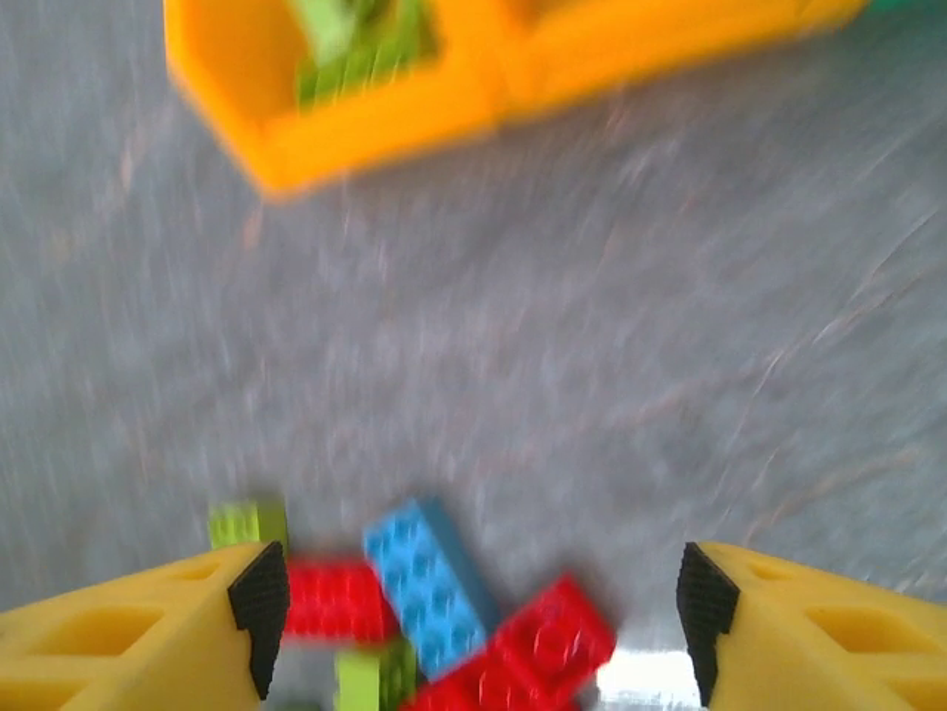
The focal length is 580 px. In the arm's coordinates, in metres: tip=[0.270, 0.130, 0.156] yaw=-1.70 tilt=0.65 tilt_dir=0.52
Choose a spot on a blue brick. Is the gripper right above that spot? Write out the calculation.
Blue brick: at (431, 585)
Spot straight below the gripper: (635, 457)
Offset right in the image ≈ -0.080 m
Offset up in the image ≈ -0.055 m
Image right, in the arm's axes = (cos(yaw), sin(yaw)) = (cos(-1.70), sin(-1.70)) = (-0.129, -0.992)
Image up, in the arm's axes = (-sin(yaw), cos(yaw)) = (0.992, -0.129)
Move = offset right * image right + offset up * image up = -0.080 * (-0.129, -0.992) + (-0.055) * (0.992, -0.129) = (-0.044, 0.086) m
Goal = tip + move = (0.270, 0.130) + (-0.044, 0.086) = (0.226, 0.216) m
Length of the move = sqrt((-0.044)^2 + 0.086^2) = 0.097 m
Lined up (within 0.02 m)? 0.097 >= 0.02, so no
